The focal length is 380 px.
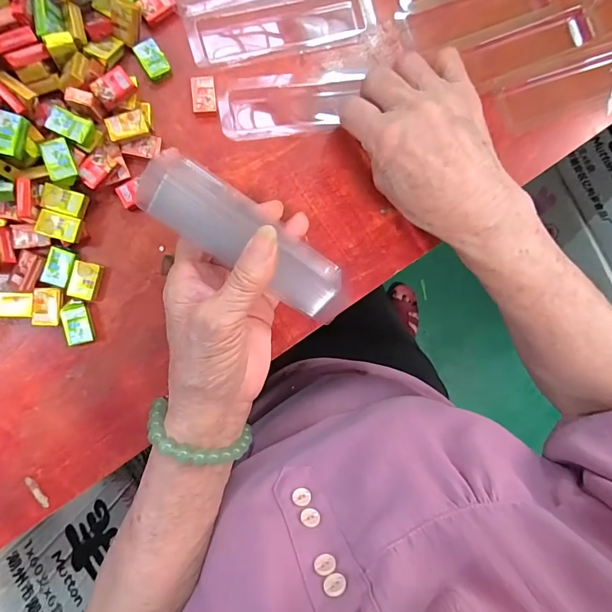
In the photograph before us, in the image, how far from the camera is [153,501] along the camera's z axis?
0.23 m

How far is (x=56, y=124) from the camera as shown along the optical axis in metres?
0.24

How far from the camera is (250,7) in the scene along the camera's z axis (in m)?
0.29

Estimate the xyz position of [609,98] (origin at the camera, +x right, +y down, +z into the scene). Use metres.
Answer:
(0.257, -0.176, 0.325)

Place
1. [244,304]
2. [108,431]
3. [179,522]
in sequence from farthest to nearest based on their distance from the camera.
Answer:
[108,431]
[179,522]
[244,304]

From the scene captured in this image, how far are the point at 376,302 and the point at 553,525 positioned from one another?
1.276ft

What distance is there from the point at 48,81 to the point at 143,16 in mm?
82

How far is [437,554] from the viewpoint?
0.671 feet

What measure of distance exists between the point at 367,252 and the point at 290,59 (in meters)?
0.16

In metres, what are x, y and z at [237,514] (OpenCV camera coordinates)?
(-0.047, 0.142, 0.264)

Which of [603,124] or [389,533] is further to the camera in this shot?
[603,124]

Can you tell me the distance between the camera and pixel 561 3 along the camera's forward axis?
1.035 feet

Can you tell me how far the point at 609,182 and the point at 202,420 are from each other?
0.76 m

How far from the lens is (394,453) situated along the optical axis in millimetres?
259

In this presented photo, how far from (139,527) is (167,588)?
0.05 metres

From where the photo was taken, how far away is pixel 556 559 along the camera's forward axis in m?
0.19

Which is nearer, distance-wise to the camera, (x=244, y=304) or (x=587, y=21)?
(x=244, y=304)

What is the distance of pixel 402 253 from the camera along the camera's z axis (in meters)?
0.30

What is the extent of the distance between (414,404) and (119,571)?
0.757 ft

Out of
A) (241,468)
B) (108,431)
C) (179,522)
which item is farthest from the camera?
(241,468)

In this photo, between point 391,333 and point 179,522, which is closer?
point 179,522

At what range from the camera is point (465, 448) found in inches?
10.00

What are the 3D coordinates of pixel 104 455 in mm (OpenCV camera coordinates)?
(-142, 106, 271)
